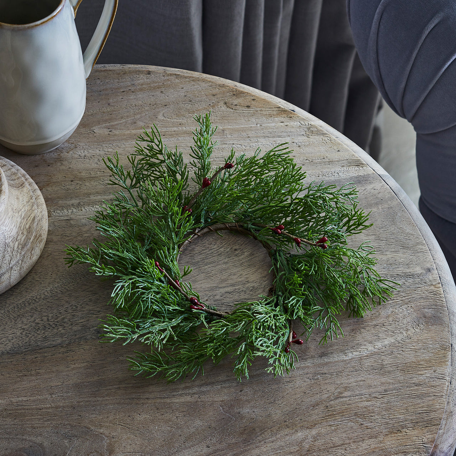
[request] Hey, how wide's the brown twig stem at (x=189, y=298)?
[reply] About 4 millimeters, judging by the image.
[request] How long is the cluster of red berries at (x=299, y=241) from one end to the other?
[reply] It measures roughly 54 millimeters.
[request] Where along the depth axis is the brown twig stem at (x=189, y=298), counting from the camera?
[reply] Approximately 612 millimeters.
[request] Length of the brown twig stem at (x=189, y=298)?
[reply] Best guess, 66 millimeters.
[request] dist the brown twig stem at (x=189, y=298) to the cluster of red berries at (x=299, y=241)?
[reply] Close to 116 millimeters.
